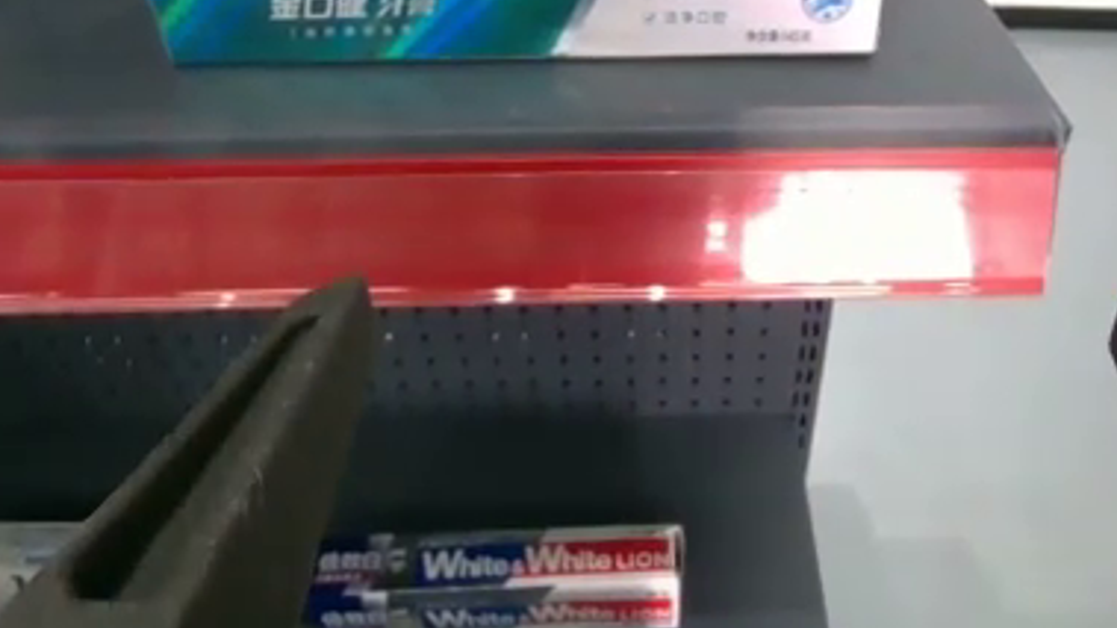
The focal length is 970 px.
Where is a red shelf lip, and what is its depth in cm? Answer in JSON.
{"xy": [198, 234], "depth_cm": 26.3}
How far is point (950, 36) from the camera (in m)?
0.307
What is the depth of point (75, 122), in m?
0.265
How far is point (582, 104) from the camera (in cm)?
27.1
